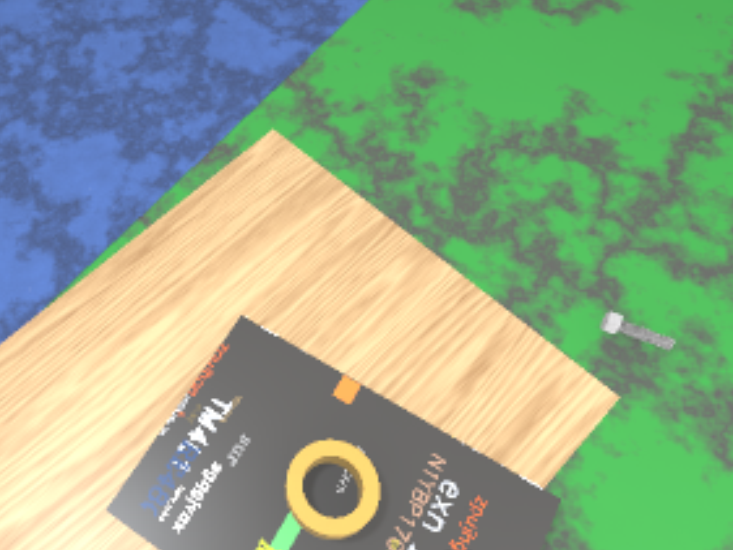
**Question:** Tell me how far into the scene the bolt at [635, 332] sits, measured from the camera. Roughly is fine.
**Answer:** The bolt at [635, 332] sits about 45 cm away.

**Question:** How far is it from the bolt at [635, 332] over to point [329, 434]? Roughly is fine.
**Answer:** approx 20 cm

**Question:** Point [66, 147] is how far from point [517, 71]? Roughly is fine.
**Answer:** I get 136 cm.

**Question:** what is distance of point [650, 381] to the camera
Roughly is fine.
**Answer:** Depth: 45 cm.

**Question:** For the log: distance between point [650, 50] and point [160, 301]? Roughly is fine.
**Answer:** roughly 44 cm

